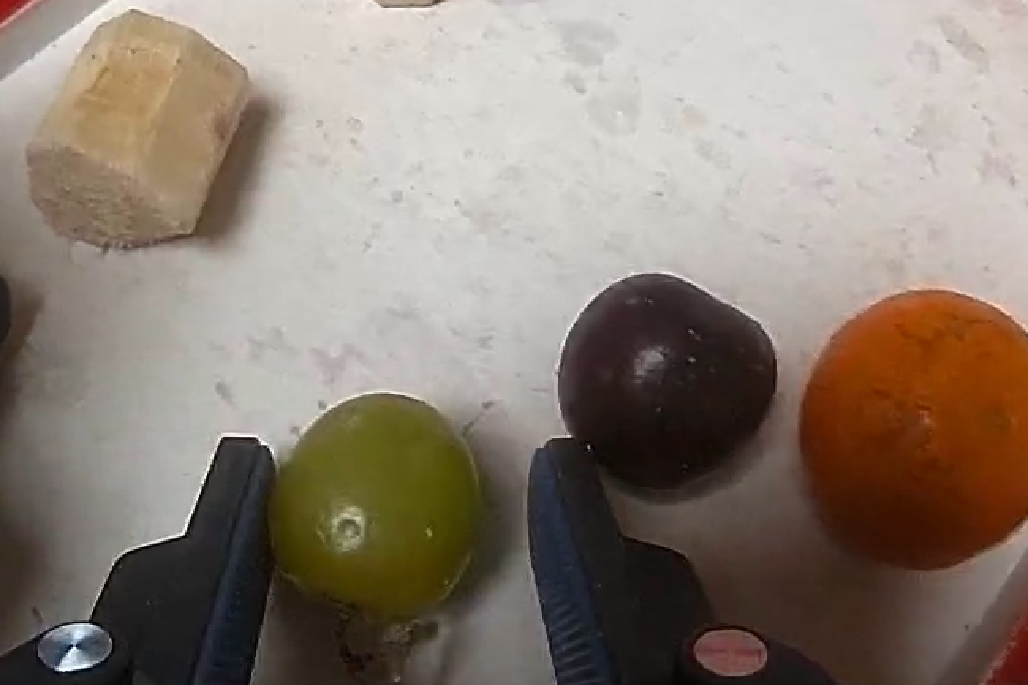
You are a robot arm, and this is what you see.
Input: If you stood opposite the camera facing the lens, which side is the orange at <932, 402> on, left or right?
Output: Left.
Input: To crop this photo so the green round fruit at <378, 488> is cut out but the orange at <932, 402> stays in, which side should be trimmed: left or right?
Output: Left.
